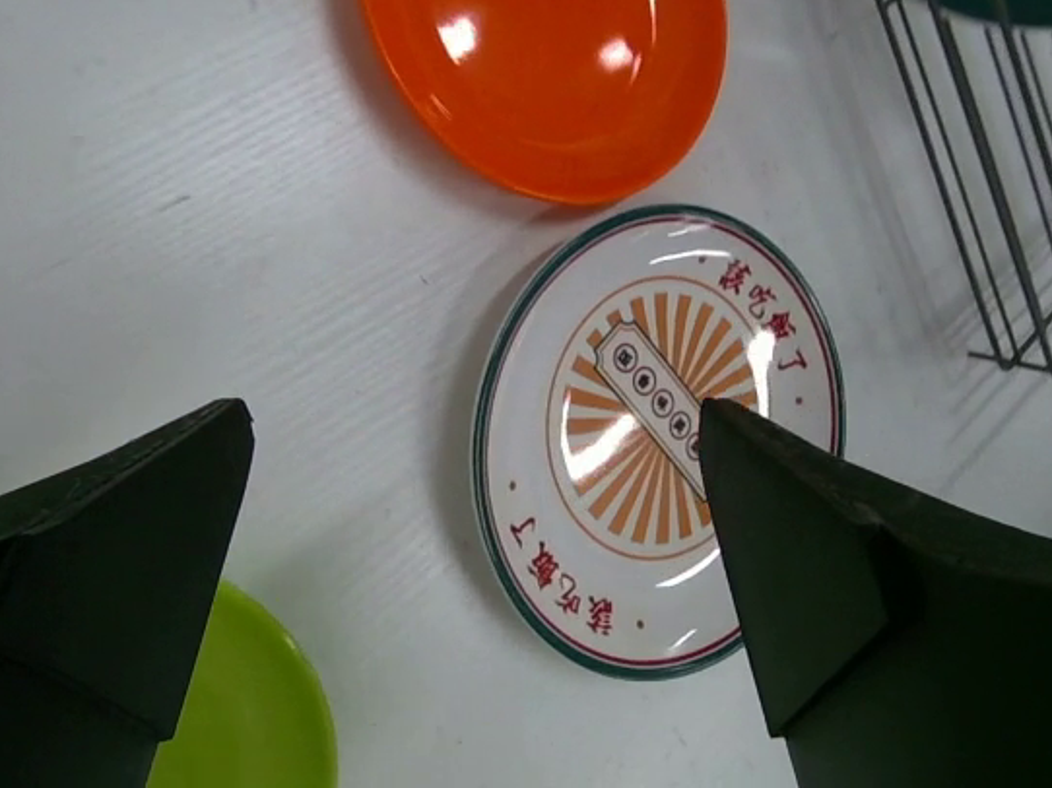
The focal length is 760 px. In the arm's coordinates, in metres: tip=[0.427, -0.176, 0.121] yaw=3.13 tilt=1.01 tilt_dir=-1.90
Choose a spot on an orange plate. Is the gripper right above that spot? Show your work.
Orange plate: at (542, 12)
Where the gripper would land: (336, 399)
Gap right in the image ~ 0.070 m
Gap up in the image ~ 0.137 m
Image right, in the arm's axes = (cos(yaw), sin(yaw)) = (cos(3.13), sin(3.13)) = (-1.000, 0.012)
Image up, in the arm's axes = (-sin(yaw), cos(yaw)) = (-0.012, -1.000)
Move = gap right * image right + gap up * image up = 0.070 * (-1.000, 0.012) + 0.137 * (-0.012, -1.000) = (-0.072, -0.136) m
Goal = tip + move = (0.427, -0.176) + (-0.072, -0.136) = (0.355, -0.312) m
Length of the move = sqrt((-0.072)**2 + (-0.136)**2) = 0.154 m
Lined up (within 0.02 m)? 0.154 >= 0.02, so no
